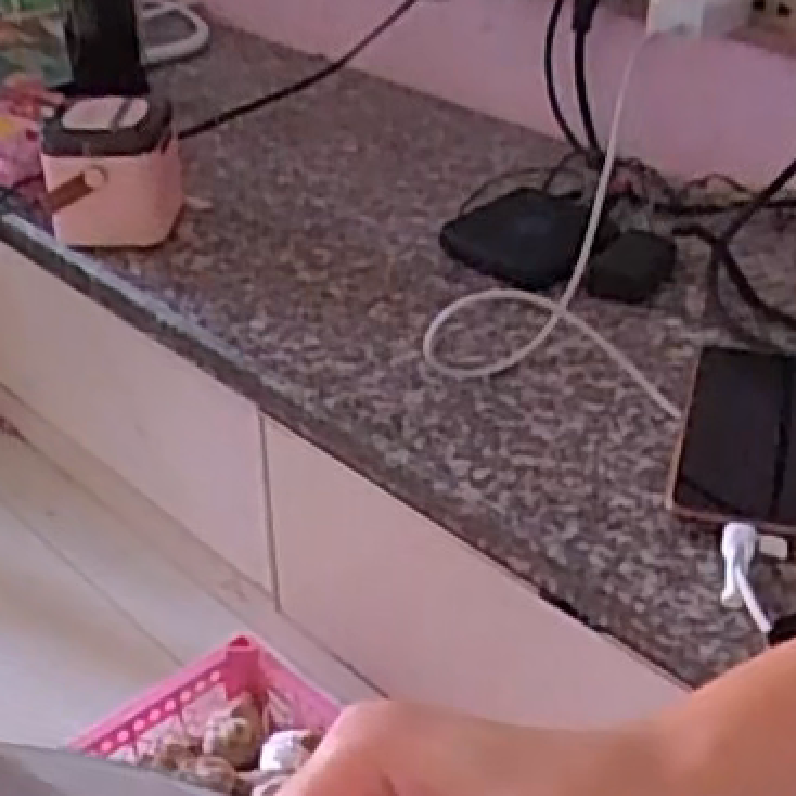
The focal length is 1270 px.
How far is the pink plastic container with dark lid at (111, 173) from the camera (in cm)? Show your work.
Opposite edges: (111, 96), (111, 250)
Physical span ≈ 11.5 cm
Apparent span = 250 − 96 = 154 px
Distance = focal length × physical span / apparent span = 1270 × 11.5 / 154 = 94.8 cm
